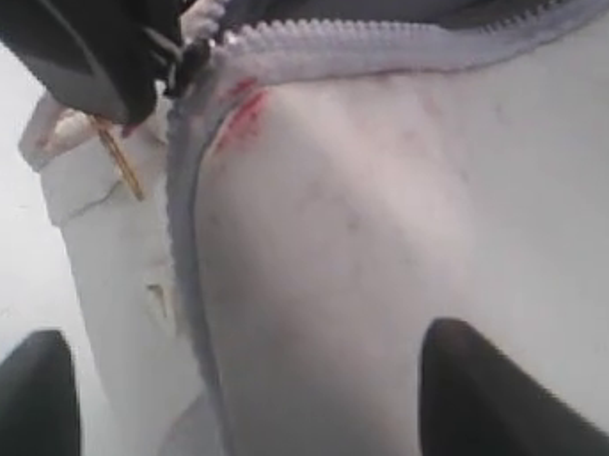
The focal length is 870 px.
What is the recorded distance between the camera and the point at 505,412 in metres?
0.09

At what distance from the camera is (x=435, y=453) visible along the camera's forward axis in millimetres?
116

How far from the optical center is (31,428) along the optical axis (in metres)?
0.10

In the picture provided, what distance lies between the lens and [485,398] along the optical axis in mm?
97

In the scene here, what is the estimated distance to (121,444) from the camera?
0.31 metres

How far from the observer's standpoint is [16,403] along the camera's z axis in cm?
9.4

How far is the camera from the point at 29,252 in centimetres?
34.7

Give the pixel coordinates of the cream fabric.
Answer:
[508,183]

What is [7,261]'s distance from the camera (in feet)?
1.14
